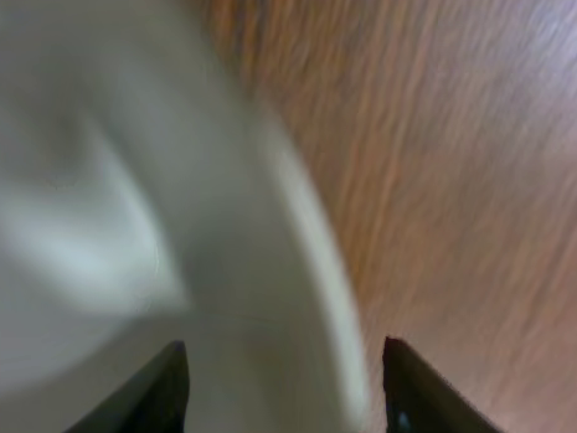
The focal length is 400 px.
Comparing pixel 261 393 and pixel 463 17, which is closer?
pixel 463 17

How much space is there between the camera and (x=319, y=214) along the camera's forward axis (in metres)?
0.096

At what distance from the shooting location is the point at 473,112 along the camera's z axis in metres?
0.087

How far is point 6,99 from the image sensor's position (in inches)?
3.55

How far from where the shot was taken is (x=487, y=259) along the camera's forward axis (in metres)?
0.099

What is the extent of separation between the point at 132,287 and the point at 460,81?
9.3 centimetres

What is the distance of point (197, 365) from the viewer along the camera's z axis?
0.372 ft

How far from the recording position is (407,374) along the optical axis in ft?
0.243

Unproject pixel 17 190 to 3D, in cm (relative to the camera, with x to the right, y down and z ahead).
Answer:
(-6.8, -0.7, 9.8)

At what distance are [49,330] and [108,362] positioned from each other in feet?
0.063

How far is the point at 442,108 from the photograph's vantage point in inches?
3.43

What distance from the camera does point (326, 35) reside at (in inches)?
3.26

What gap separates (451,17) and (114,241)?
9.2cm

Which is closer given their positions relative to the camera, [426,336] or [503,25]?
[503,25]

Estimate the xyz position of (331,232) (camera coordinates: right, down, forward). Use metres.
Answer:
(0.010, 0.004, 0.098)

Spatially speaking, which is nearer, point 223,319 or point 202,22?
point 202,22

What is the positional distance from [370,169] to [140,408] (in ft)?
0.217

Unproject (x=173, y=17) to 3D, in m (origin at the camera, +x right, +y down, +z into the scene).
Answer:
(-0.024, -0.041, 0.082)

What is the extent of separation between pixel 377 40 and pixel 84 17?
6.2cm

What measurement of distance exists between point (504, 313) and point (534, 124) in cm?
4.8

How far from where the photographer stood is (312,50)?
0.084 metres
